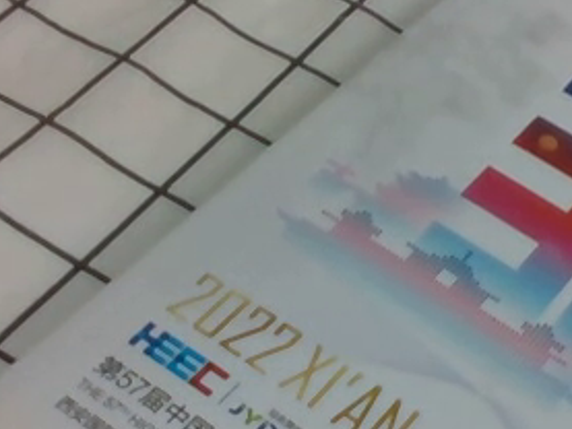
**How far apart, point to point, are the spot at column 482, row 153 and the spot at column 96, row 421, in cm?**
16.0 cm

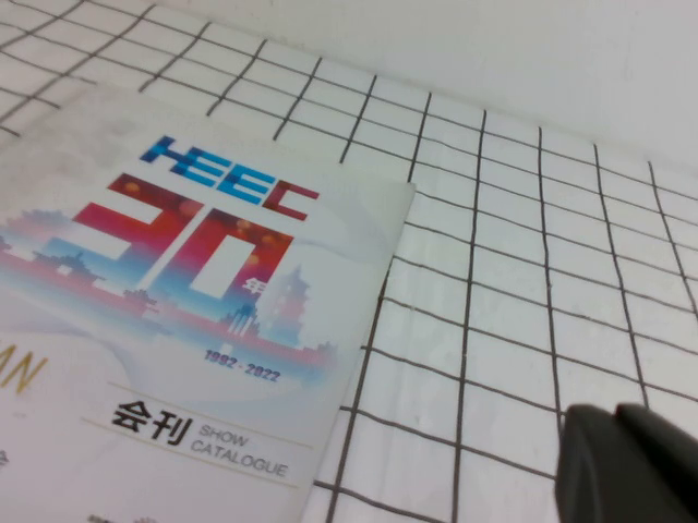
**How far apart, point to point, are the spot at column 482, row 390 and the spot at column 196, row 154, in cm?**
21.3 cm

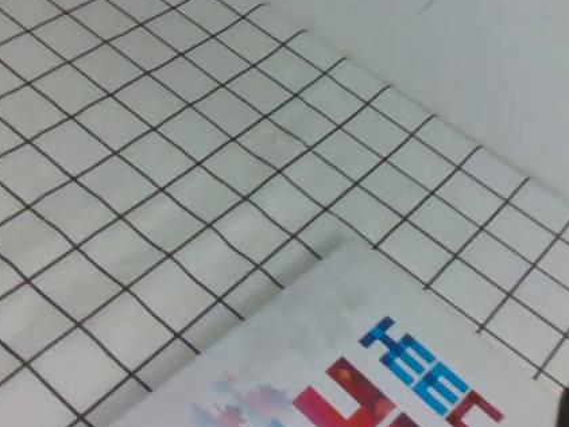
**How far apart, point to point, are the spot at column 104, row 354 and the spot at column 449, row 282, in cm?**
25.2 cm

